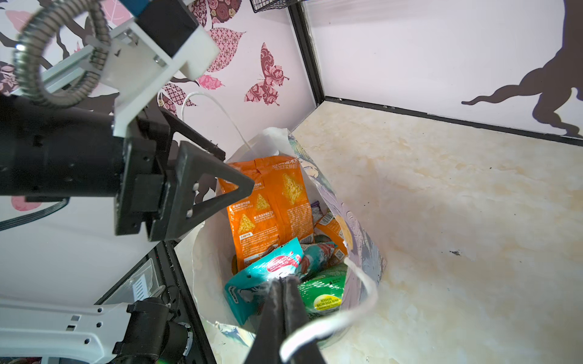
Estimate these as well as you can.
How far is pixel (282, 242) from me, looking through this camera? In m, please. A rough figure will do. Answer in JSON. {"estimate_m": 0.26}
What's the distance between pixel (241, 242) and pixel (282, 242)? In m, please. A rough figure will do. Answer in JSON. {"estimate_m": 0.05}
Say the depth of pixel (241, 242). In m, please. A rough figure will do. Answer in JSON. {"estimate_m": 0.24}
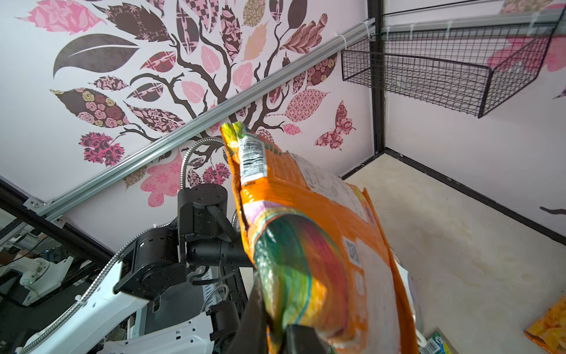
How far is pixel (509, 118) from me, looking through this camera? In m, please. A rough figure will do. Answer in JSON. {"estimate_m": 0.46}
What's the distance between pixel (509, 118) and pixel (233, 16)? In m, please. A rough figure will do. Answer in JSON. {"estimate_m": 0.69}
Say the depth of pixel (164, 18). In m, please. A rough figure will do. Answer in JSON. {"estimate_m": 0.43}
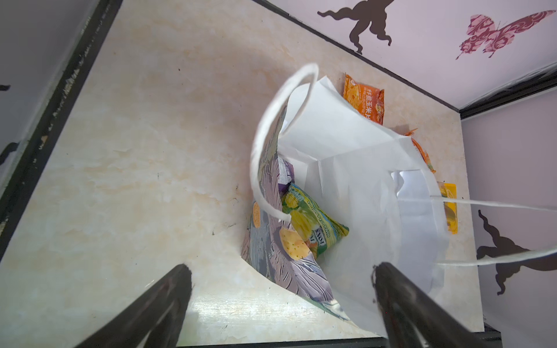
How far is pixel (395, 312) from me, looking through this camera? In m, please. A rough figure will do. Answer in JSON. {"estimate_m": 0.08}
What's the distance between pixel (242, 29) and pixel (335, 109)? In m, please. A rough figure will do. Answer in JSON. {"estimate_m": 0.39}
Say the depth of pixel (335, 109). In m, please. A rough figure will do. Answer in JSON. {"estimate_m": 0.22}
